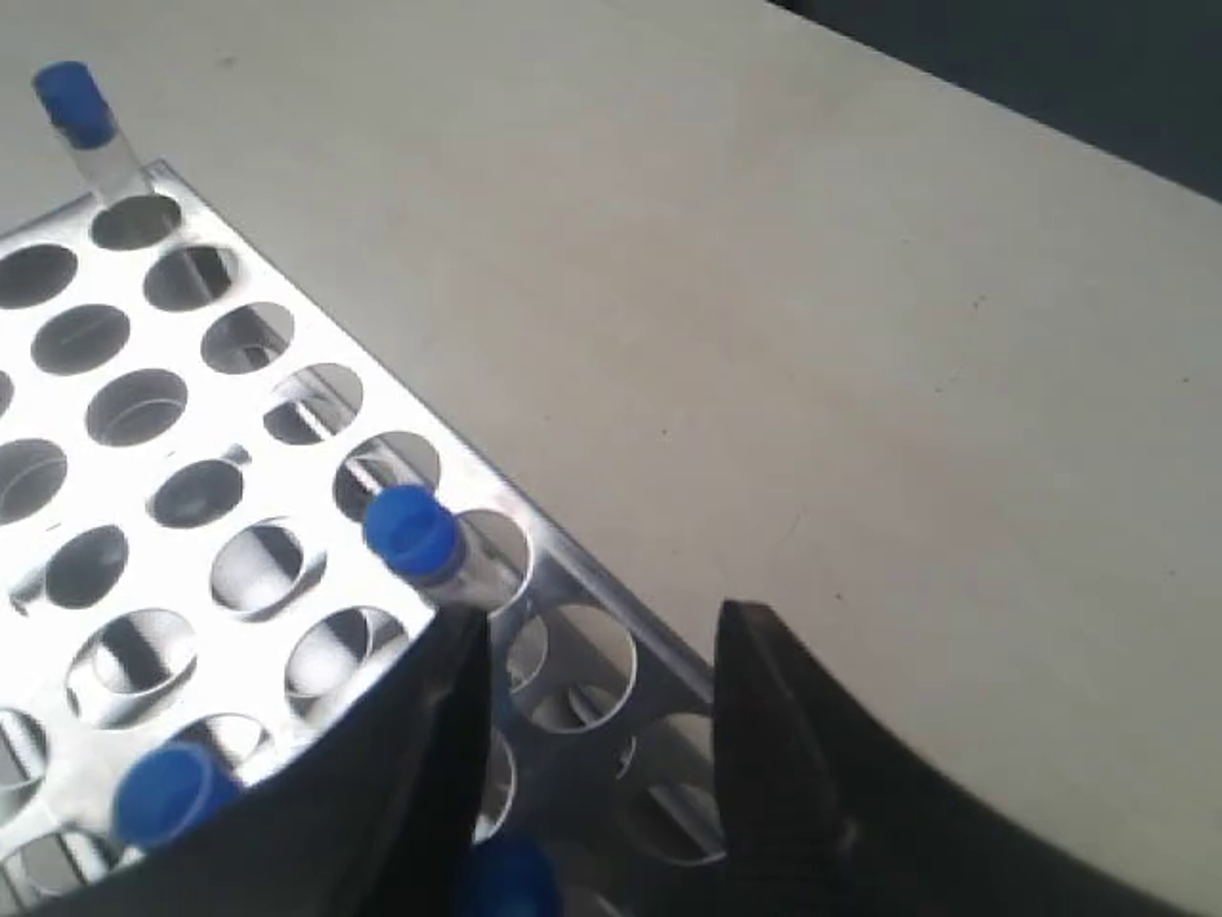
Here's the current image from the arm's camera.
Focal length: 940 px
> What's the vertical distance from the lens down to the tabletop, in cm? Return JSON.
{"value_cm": 23.0}
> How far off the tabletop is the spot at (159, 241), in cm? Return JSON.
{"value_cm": 8.2}
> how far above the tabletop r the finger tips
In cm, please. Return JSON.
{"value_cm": 11.5}
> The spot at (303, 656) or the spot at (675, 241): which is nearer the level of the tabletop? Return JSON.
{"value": "spot at (675, 241)"}
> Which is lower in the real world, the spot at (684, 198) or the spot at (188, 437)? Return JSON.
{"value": "spot at (684, 198)"}
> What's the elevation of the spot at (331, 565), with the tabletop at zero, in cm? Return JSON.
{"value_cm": 8.3}
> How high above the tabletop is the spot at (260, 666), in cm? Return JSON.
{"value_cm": 8.2}
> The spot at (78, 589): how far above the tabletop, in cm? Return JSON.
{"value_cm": 8.0}
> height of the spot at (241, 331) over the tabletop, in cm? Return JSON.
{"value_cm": 7.8}
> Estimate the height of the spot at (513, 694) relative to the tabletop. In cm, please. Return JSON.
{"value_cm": 8.3}
